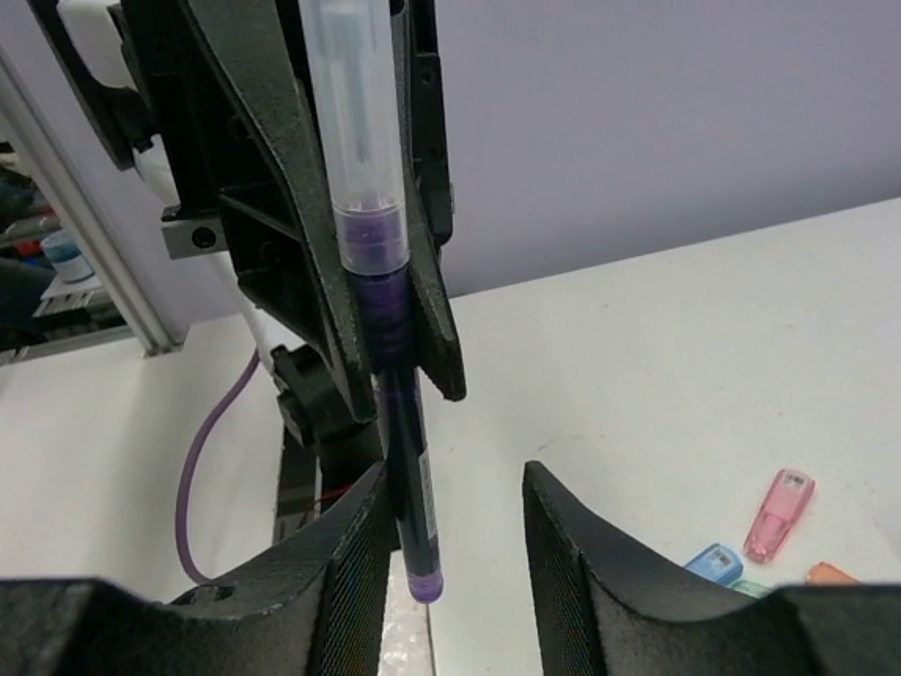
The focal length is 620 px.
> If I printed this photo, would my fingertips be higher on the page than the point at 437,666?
Yes.
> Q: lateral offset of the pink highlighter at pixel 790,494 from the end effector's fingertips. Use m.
0.245 m right.
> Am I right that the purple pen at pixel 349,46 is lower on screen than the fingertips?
No.
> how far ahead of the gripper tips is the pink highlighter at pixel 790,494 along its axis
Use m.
0.151 m.
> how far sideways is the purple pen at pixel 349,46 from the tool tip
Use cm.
1.5 cm left.
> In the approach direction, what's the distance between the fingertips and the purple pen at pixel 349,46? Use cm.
0.9 cm.
